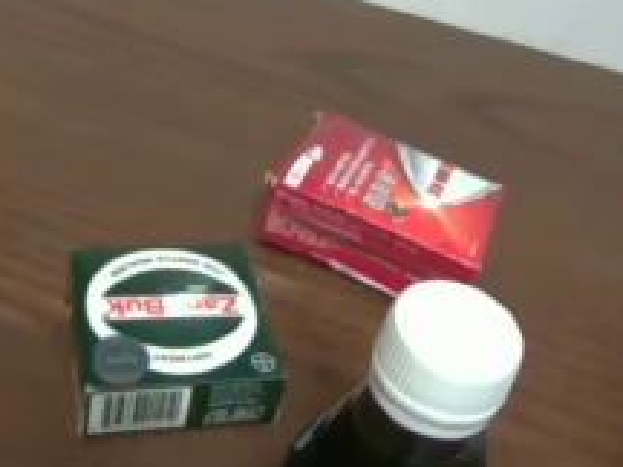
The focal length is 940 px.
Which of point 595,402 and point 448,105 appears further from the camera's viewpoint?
point 448,105

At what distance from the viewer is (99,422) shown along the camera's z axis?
288 millimetres

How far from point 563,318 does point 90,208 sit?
7.87 inches

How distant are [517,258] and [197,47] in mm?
207

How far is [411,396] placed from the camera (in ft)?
0.65

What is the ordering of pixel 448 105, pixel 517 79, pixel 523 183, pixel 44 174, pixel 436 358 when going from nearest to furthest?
1. pixel 436 358
2. pixel 44 174
3. pixel 523 183
4. pixel 448 105
5. pixel 517 79

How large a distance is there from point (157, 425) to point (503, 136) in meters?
0.28

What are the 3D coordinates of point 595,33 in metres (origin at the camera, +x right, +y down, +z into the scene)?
(0.177, -0.125, 0.580)

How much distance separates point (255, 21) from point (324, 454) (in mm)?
367

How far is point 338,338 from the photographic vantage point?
1.161ft

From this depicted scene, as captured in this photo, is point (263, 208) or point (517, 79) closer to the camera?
point (263, 208)

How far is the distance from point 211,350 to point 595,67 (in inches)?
15.58

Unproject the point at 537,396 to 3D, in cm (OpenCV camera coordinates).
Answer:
(8.4, 6.0, 35.3)

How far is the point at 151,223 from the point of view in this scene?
379mm

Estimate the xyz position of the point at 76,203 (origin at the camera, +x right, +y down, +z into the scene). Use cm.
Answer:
(-9.5, -1.3, 37.8)

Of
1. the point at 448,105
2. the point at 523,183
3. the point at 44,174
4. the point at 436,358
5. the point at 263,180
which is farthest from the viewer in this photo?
the point at 448,105

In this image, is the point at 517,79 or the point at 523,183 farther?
the point at 517,79

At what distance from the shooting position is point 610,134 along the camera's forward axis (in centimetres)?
53.5

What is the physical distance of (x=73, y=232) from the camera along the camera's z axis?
0.37m

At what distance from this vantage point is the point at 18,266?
0.34 m

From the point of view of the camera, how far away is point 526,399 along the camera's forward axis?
35.1 cm

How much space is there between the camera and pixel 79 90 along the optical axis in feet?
1.45

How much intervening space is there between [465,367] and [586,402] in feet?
0.60
